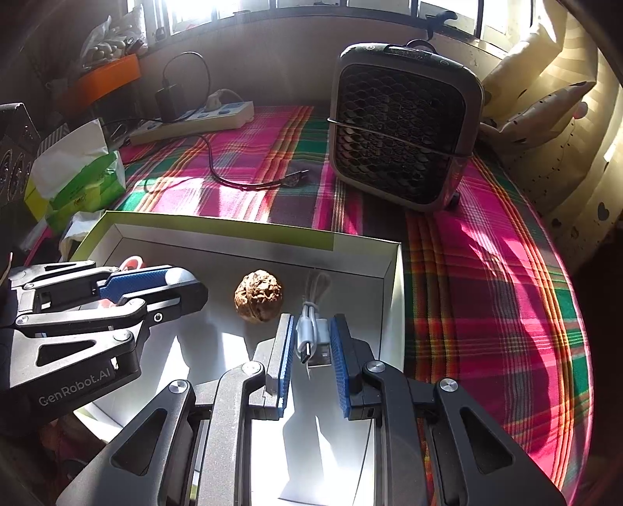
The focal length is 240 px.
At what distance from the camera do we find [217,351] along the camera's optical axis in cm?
12.3

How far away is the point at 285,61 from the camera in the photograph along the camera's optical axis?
35.3 centimetres

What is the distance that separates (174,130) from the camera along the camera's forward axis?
1.044 ft

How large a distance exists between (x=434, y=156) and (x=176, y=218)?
0.608ft

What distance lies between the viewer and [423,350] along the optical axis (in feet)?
0.401

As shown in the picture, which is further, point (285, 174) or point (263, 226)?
point (285, 174)

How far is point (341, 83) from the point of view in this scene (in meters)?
0.141

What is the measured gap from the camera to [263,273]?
12.9 centimetres

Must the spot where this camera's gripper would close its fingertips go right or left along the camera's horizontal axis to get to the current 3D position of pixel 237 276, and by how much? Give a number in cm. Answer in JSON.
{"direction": "left", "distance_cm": 4.8}

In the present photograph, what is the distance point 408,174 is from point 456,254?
0.074 m

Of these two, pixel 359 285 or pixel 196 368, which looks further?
pixel 359 285

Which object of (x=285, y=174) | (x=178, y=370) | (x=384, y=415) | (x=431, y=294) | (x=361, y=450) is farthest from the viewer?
(x=285, y=174)

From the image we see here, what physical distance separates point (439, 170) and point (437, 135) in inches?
1.06

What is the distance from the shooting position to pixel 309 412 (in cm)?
10.4

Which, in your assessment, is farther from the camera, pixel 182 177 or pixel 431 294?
pixel 182 177

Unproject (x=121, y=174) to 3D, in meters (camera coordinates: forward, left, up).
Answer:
(0.225, 0.244, 0.113)

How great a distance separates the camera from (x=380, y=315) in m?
0.134

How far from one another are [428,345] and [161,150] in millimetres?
422

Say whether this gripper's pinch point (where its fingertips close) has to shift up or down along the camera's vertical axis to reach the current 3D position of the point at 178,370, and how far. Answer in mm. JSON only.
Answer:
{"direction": "down", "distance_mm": 28}

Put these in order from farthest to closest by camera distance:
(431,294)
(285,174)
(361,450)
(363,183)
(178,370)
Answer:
(285,174) > (363,183) > (431,294) > (178,370) > (361,450)

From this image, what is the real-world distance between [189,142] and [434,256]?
0.359 meters

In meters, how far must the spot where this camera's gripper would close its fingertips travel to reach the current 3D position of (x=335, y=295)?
0.026

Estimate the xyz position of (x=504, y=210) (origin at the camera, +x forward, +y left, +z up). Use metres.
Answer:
(0.204, -0.223, 0.058)

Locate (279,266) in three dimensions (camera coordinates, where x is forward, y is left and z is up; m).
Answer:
(0.157, 0.020, -0.003)

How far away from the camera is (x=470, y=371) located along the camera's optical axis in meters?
0.111

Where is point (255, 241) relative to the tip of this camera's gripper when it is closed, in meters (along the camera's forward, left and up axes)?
(0.018, 0.035, 0.049)

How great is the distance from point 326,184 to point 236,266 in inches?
4.43
